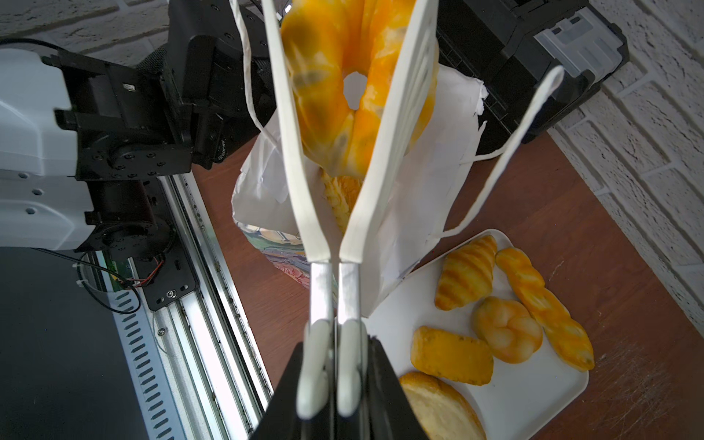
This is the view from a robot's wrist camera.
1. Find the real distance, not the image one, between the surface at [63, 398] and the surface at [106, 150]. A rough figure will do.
Looks like 35 cm.
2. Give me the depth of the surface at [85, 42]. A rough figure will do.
Estimated at 41 cm.
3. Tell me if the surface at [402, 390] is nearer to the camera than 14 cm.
Yep
